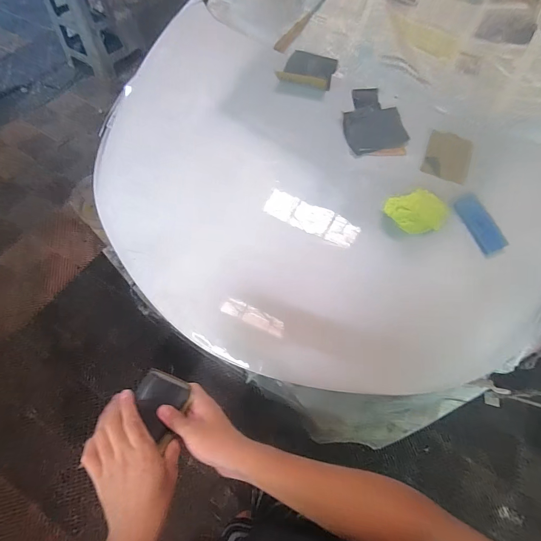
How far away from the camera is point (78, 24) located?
5.830 feet

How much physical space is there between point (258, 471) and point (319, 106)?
0.826 meters

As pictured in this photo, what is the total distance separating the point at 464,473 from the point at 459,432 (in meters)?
0.153

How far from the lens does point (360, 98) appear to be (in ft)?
2.614

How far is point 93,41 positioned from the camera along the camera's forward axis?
184.8 centimetres

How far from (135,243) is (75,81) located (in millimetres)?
1918

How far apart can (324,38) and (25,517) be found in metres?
1.920

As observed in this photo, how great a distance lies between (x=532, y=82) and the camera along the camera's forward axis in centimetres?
75.0

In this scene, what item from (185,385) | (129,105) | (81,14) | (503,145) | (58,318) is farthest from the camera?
(81,14)

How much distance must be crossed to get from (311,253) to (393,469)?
1.049 metres

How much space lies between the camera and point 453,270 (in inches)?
28.37

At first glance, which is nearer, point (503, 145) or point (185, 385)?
point (185, 385)

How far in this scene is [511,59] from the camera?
76.5 centimetres

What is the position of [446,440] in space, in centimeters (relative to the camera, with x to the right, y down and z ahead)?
(74.2, 71.5, 126.6)

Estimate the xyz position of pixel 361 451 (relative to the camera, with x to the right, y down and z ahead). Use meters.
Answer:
(0.380, 0.759, 1.260)

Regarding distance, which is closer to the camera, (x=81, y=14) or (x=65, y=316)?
(x=65, y=316)

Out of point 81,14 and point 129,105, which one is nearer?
point 129,105

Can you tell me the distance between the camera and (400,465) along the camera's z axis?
1250 mm

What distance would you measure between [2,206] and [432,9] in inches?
81.17

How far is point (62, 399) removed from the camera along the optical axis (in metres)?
1.291

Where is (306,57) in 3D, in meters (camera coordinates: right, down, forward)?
(0.104, -0.616, 0.869)

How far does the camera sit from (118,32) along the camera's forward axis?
1910 mm

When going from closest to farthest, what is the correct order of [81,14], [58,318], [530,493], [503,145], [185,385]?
[185,385], [503,145], [530,493], [58,318], [81,14]
